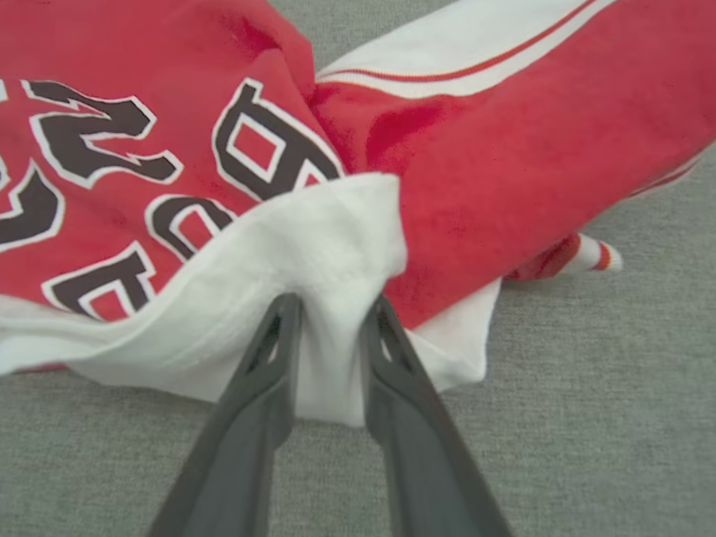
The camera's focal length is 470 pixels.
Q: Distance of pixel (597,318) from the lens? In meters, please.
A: about 0.167 meters
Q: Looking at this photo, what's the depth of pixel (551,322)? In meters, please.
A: about 0.165 meters
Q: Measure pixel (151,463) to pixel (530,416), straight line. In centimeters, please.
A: about 12.0 centimeters
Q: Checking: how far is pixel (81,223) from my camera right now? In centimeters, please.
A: about 12.1 centimeters
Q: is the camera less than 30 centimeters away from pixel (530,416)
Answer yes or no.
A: yes
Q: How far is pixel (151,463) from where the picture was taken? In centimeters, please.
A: about 13.8 centimeters
